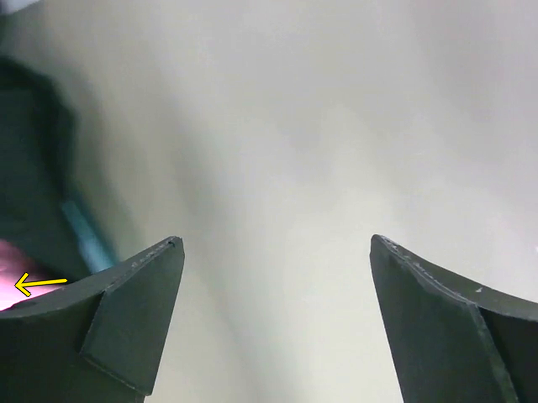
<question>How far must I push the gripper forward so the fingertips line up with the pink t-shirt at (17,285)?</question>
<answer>44 mm in the pointing direction.</answer>
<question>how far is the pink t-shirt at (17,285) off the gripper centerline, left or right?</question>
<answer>Best guess: 226 mm left.</answer>
